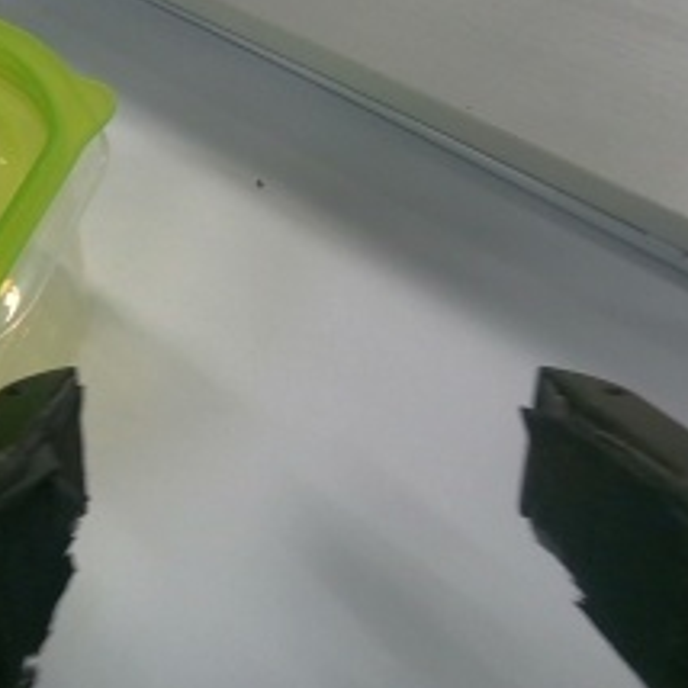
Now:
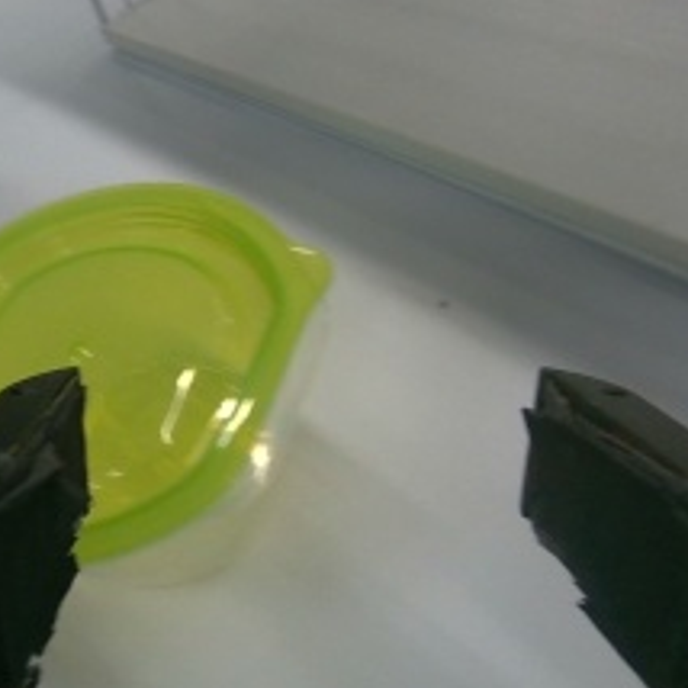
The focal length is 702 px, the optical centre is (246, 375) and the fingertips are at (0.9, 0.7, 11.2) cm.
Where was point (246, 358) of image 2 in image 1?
[8, 194]
